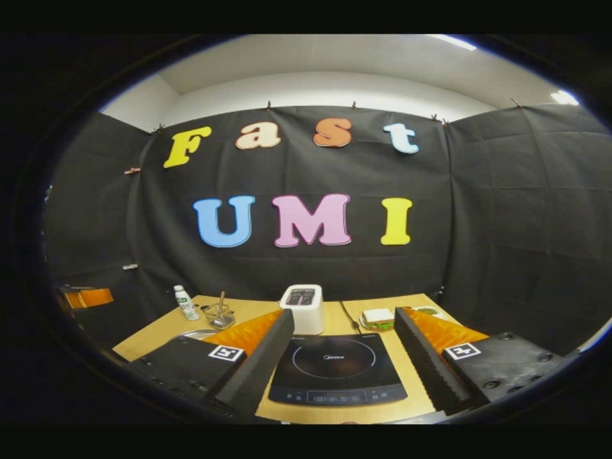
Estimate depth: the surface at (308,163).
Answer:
around 85.7 centimeters
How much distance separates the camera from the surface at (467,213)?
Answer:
around 72.1 centimeters
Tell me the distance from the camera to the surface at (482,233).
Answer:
around 62.7 centimeters
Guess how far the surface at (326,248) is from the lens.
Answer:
around 87.5 centimeters
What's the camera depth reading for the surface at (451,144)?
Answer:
around 75.2 centimeters
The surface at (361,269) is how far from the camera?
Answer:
around 87.4 centimeters
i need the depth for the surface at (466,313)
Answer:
around 65.7 centimeters
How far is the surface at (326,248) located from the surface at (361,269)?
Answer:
around 20.4 centimeters
